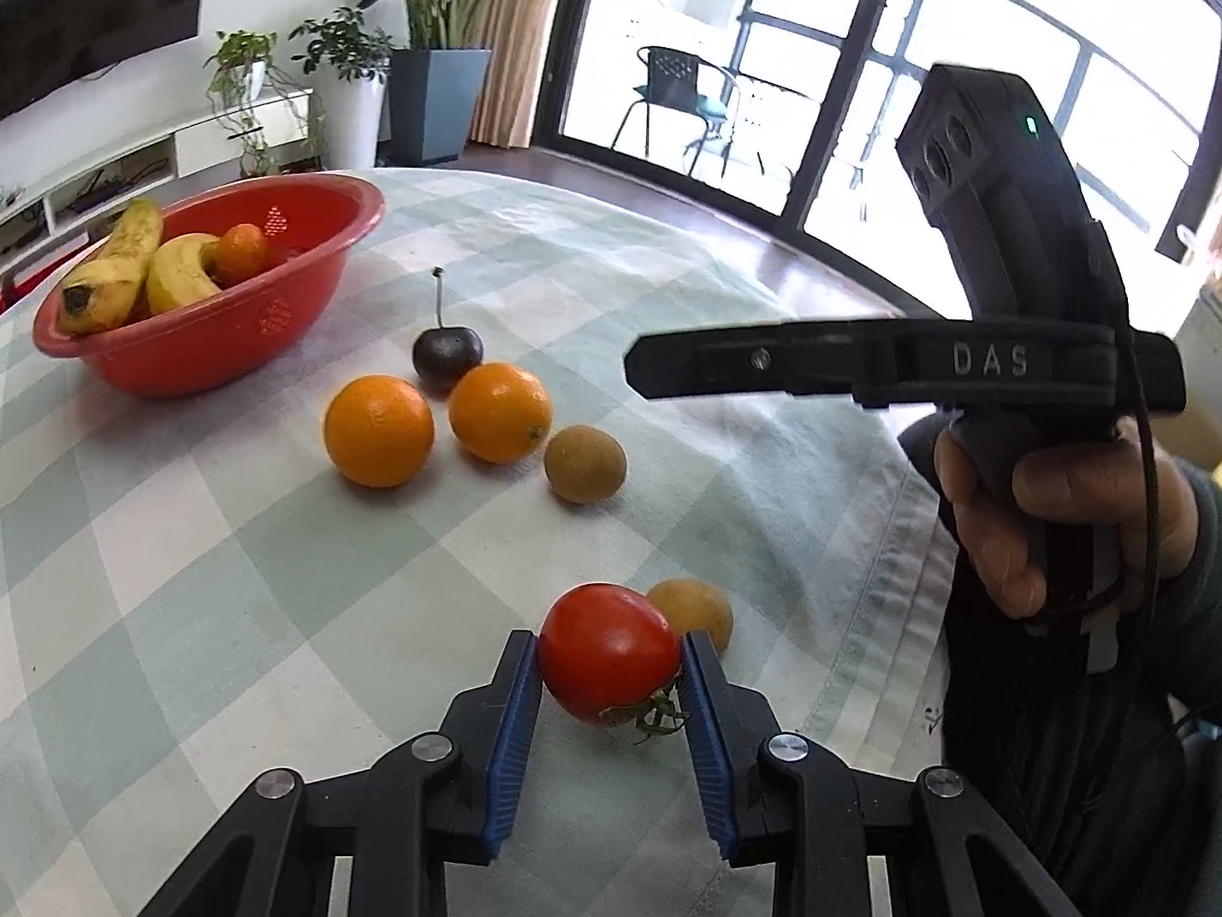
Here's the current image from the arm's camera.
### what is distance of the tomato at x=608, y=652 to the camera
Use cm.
10.8 centimeters.

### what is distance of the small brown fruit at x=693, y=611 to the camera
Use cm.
14.5 centimeters.

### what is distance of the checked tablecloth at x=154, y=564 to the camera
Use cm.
13.5 centimeters.

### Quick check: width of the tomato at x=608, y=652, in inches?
1.2 inches.

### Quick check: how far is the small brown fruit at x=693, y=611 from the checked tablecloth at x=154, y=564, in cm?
18.4 centimeters.

